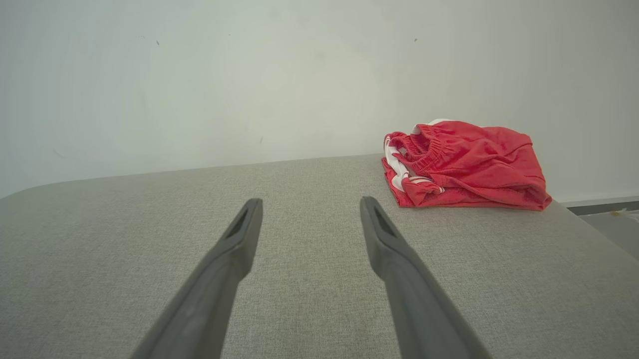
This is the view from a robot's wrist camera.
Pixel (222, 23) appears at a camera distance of 53.9 cm.
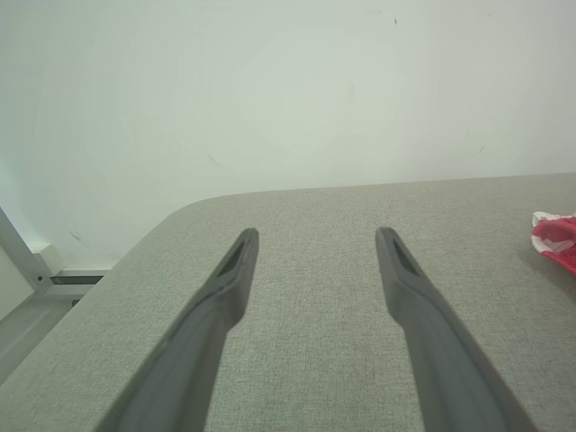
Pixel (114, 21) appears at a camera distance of 62.7 cm.
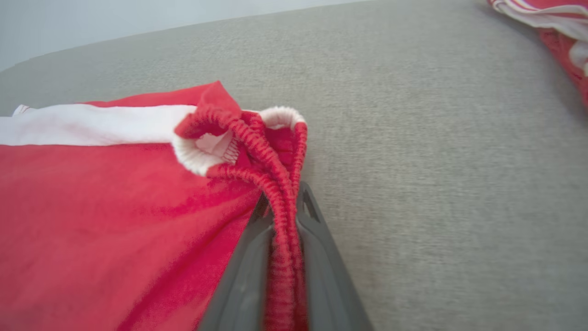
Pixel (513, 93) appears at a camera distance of 14.3 cm.
